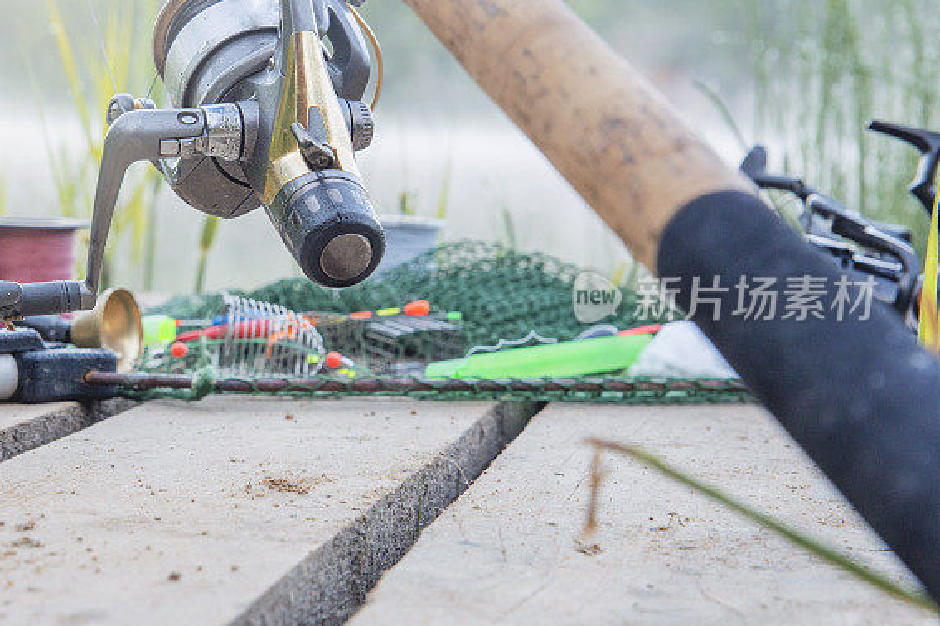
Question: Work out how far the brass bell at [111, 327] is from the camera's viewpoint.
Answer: 103.2 centimetres

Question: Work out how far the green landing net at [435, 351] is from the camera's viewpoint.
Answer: 111.5 centimetres

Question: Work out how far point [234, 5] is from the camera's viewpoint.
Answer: 78.0 centimetres

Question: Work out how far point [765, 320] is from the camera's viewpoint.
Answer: 60.0 centimetres

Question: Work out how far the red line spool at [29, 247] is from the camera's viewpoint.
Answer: 111.9 centimetres

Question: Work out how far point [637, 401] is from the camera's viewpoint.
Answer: 98.1 centimetres

